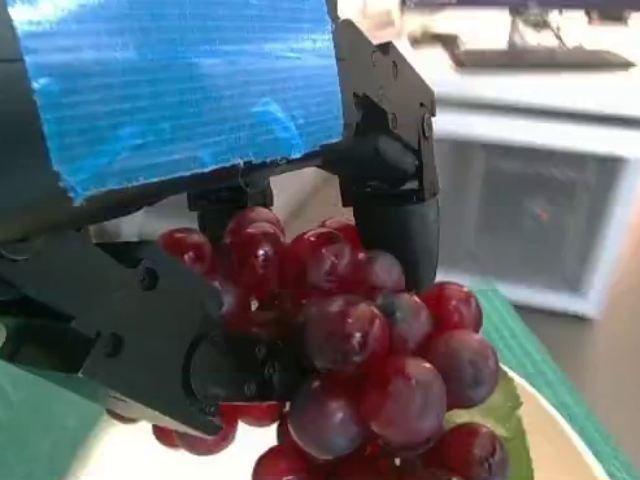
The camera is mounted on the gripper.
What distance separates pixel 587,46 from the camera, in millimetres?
The depth of pixel 587,46 is 1164 mm.
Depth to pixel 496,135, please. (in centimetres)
From the lens, pixel 496,135 is about 104.9 cm away.
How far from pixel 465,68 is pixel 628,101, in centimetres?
The Euclidean distance from pixel 628,101 to pixel 465,68 measures 33.7 cm.
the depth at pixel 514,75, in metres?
Pixel 514,75 sits 1.051 m from the camera.
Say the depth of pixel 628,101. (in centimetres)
The z-distance from the camera to pixel 628,101 is 93.4 cm.
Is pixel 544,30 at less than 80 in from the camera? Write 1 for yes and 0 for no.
1
